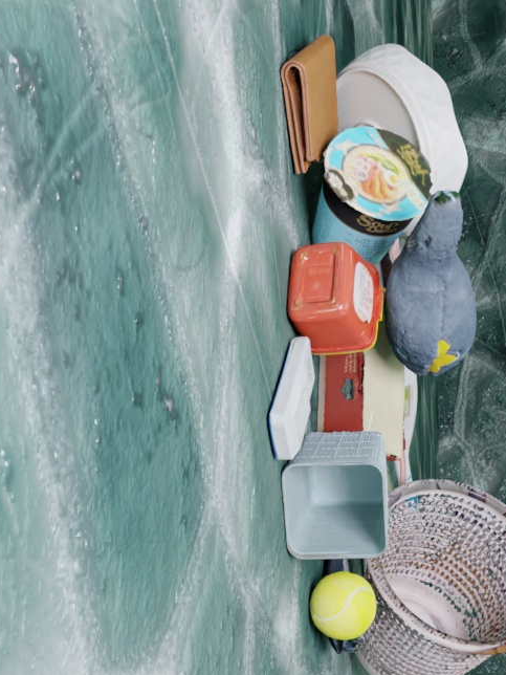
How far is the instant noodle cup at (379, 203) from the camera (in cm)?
95.6
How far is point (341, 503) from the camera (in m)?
0.839
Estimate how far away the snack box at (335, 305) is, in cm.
89.6
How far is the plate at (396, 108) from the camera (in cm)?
101.3
